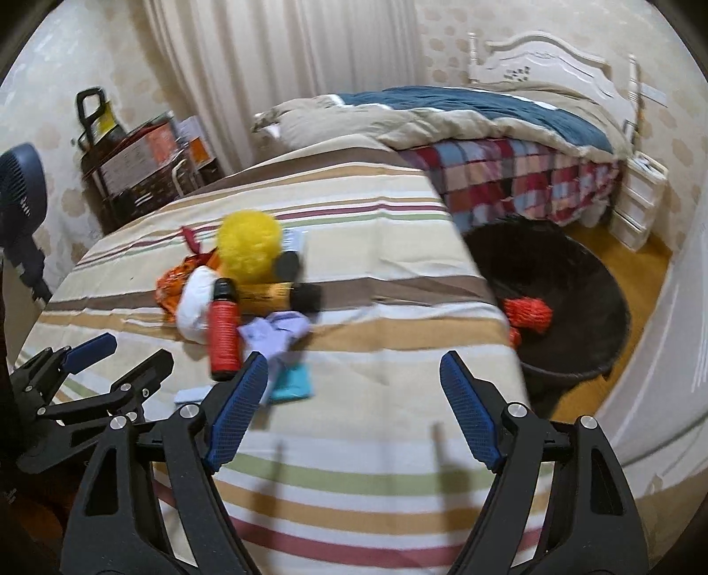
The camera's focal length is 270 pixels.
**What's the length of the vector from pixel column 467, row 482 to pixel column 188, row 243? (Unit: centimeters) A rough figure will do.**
~33 cm

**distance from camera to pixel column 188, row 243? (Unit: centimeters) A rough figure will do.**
~26 cm

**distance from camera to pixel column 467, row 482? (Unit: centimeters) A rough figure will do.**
~10 cm

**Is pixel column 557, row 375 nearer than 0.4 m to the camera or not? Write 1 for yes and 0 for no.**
1

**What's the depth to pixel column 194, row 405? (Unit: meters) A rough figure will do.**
~0.07 m

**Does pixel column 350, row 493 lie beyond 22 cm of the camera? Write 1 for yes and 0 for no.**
0

